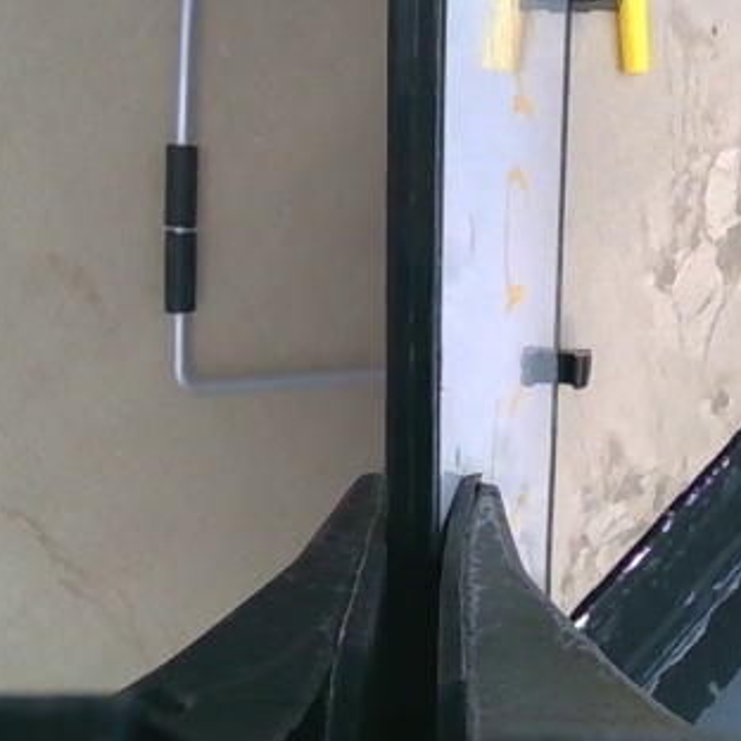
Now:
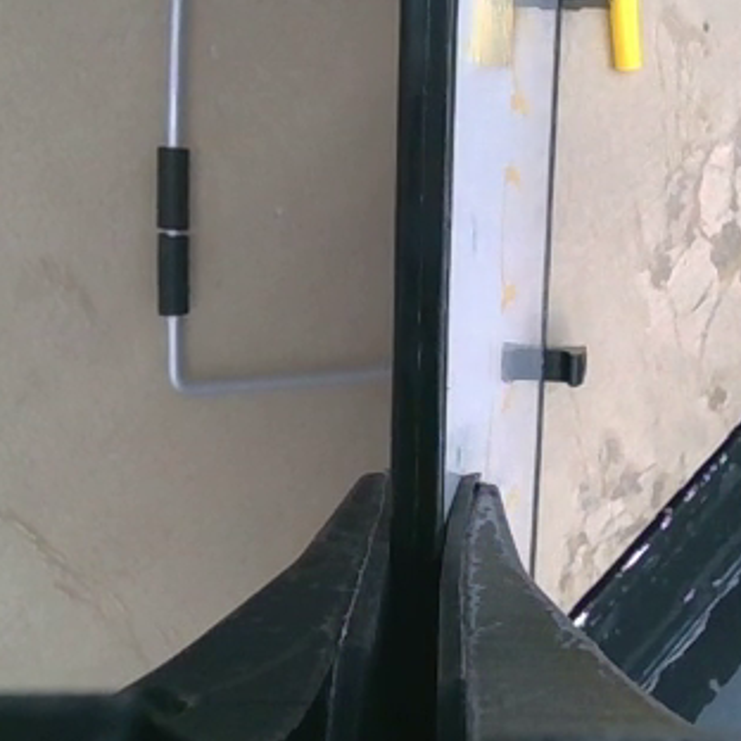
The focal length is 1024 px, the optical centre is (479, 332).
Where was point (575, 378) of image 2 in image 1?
[580, 381]
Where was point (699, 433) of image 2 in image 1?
[701, 436]
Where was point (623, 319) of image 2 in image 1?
[628, 322]
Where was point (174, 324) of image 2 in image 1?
[180, 321]
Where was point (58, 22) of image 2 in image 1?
[68, 18]
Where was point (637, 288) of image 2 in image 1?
[642, 291]
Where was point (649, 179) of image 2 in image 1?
[655, 182]
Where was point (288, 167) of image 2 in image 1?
[296, 166]
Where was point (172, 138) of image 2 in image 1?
[180, 136]
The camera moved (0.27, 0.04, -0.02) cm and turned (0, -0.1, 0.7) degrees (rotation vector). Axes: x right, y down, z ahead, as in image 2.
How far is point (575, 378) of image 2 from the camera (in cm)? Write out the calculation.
Same point in image 1: (580, 381)
Lens distortion: small
Without the rotation = (580, 381) rotated by (0, 0.1, -0.7) degrees = (582, 380)
Parallax in x = 582 - 575 = 7 px, too small to triangulate
Depth ≈ 43.2 cm
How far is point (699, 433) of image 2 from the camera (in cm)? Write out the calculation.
Same point in image 1: (701, 436)
Lens distortion: small
Without the rotation = (701, 436) rotated by (0, 0.1, -0.7) degrees = (704, 433)
Parallax in x = 704 - 699 = 5 px, too small to triangulate
Depth ≈ 51.0 cm
